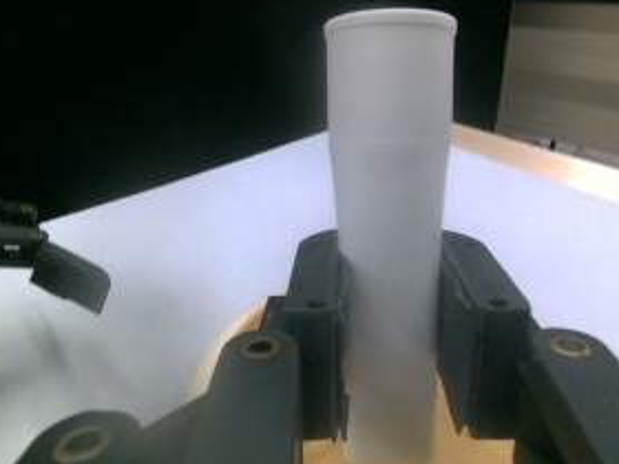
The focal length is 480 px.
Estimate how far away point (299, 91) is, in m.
0.83
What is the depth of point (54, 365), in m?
0.27
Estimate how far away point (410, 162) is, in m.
0.09
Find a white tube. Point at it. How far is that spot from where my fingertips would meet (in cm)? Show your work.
Where the fingertips would meet: pixel (384, 270), depth ≈ 11.2 cm
White tube: pixel (390, 45), depth ≈ 8.0 cm
Forward = object depth − fingertip depth = 8.0 − 11.2 = -3.2 cm
Right of the fingertips ≈ -0.2 cm
Down from the fingertips ≈ -3.9 cm
Distance = √(forward² + right² + down²) = √((-3.2)² + (-0.2)² + (-3.9)²) = 5.0 cm
